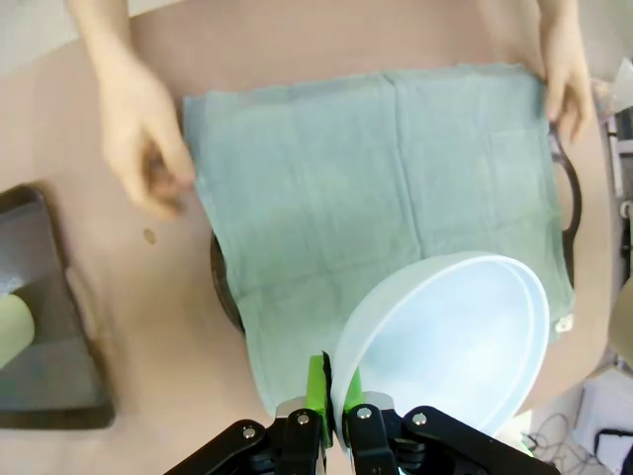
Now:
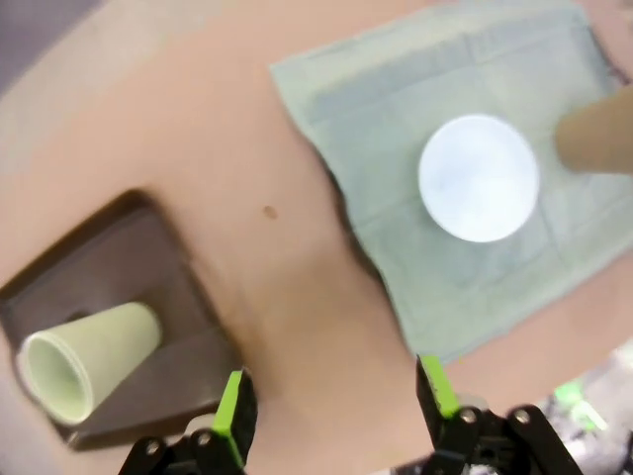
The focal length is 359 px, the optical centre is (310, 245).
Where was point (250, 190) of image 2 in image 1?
[135, 210]
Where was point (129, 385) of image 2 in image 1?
[3, 371]
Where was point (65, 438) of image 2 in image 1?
out of view
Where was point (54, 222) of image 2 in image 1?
out of view
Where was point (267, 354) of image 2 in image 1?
[128, 373]
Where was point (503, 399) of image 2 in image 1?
hidden
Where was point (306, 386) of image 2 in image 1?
[162, 409]
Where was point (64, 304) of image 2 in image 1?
out of view
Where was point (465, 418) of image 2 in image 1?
on the gripper
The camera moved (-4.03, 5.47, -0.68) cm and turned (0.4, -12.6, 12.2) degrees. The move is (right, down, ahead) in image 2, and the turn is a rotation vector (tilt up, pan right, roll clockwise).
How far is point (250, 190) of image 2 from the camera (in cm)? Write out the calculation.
Match in image 1: (135, 210)
Lens distortion: too large to triangulate
Depth ≈ 36.9 cm
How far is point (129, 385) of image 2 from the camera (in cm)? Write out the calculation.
Match in image 1: (3, 371)
Lens distortion: too large to triangulate
Depth ≈ 39.1 cm
